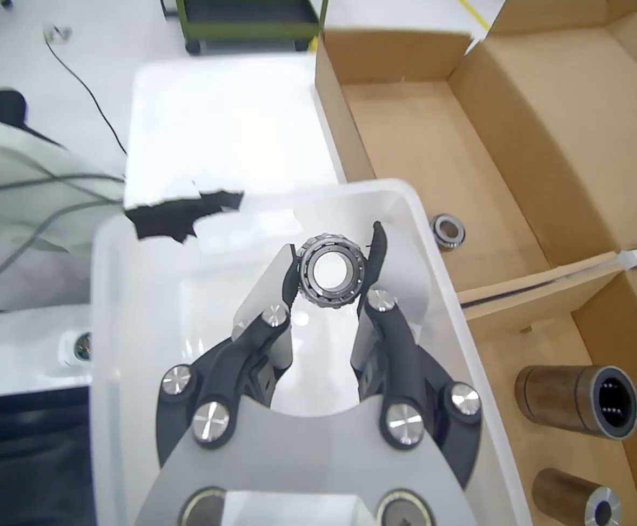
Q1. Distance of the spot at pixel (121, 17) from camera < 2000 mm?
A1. Yes.

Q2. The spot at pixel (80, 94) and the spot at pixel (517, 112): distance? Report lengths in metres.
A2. I get 1.467 m.

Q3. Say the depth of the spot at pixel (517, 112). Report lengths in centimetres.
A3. The spot at pixel (517, 112) sits about 27.3 cm away.

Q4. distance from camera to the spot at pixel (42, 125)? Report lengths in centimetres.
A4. Roughly 87.0 cm from the viewpoint.

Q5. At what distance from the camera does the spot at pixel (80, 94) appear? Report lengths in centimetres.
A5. It's about 94.0 cm away.

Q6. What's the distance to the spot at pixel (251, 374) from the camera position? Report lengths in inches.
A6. Estimated at 3.1 in.

